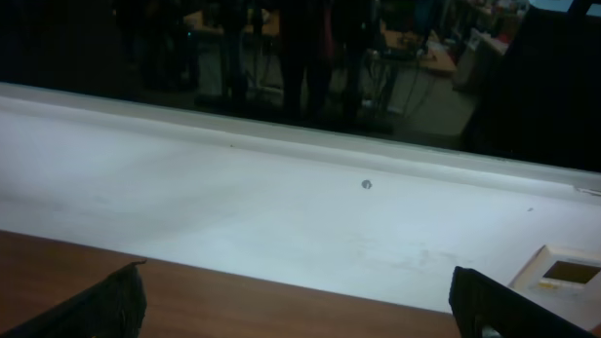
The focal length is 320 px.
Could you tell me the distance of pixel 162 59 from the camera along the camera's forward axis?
514 mm

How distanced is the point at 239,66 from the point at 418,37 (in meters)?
0.27

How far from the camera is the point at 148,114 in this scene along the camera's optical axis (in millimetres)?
544

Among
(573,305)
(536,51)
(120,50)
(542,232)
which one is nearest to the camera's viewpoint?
(536,51)

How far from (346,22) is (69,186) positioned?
640mm

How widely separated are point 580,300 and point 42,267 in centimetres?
115.6

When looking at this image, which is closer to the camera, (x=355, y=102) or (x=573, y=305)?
(x=355, y=102)

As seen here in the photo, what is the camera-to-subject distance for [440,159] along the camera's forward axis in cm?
50.9

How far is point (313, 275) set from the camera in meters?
0.72

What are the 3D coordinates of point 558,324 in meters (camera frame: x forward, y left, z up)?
(0.061, -0.050, -0.030)

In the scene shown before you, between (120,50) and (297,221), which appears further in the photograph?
(297,221)

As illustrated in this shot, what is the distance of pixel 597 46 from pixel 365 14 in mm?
310

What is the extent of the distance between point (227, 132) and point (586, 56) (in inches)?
20.74

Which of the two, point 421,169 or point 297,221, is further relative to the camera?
point 297,221

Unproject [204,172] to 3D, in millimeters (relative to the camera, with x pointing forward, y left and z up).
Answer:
(581, 176, -7)

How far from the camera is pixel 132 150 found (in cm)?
57.5

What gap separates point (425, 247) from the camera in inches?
24.09

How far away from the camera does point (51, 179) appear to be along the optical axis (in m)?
0.66

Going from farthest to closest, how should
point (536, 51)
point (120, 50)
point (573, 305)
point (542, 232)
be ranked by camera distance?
point (573, 305), point (542, 232), point (120, 50), point (536, 51)

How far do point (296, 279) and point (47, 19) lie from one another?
2.212 feet

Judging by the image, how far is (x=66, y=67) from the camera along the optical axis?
1.787 ft

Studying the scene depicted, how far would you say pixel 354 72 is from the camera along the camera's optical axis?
48.5 centimetres

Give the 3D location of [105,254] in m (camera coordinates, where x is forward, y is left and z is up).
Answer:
(0.764, 0.472, -0.209)
